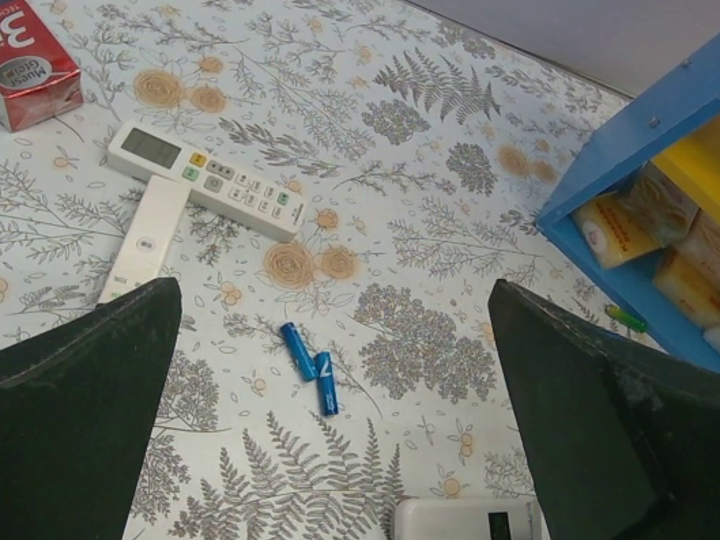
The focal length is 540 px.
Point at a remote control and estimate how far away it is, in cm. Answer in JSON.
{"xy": [225, 187], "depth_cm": 39.5}
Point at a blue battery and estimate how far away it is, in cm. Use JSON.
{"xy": [294, 343], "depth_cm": 37.3}
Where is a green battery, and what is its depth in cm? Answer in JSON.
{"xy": [613, 312], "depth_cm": 51.2}
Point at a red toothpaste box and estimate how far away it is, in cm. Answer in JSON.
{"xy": [7, 53], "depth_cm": 35.7}
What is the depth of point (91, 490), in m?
0.10
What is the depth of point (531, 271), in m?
0.50
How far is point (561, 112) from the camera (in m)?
0.64
